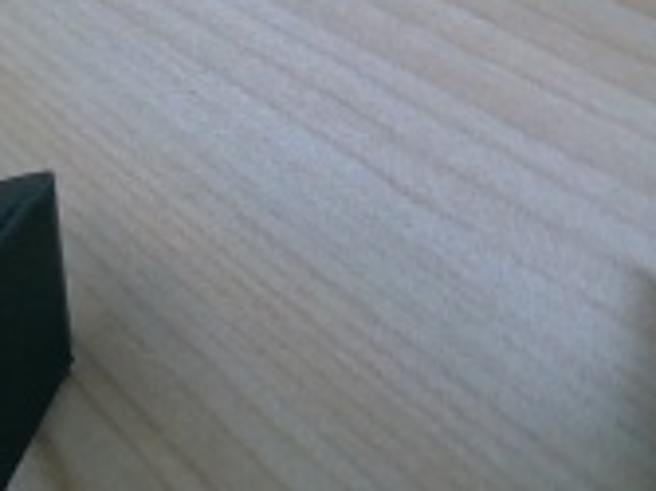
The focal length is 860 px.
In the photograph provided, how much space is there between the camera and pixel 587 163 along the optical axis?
115mm

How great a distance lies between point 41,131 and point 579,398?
7.8cm

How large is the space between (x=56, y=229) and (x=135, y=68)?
4.0cm

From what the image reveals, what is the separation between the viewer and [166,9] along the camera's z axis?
0.124m

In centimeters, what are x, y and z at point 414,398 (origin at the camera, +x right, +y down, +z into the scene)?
(1.0, 1.8, 10.2)

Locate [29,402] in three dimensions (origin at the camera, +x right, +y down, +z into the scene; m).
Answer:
(-0.028, 0.015, 0.082)

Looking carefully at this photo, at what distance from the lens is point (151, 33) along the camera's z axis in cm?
12.2

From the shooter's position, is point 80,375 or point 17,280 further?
point 80,375

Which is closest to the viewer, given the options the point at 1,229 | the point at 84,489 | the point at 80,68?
the point at 1,229

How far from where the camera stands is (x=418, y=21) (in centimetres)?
12.4

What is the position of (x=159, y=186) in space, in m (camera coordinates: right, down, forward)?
(-0.022, -0.008, 0.113)

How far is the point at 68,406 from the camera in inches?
4.00

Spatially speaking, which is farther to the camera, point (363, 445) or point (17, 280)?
point (363, 445)

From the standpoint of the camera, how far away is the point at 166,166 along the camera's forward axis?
0.114 m

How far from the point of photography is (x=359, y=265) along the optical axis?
0.357 ft

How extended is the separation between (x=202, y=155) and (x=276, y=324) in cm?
2.6

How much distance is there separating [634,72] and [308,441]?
2.71 inches

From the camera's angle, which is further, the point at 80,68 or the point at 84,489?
the point at 80,68

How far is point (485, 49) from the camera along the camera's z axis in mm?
122

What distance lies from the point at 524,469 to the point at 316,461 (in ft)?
0.077

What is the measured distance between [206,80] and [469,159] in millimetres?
38

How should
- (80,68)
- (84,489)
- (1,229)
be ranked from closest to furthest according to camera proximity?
(1,229) < (84,489) < (80,68)

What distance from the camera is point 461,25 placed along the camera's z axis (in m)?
0.123
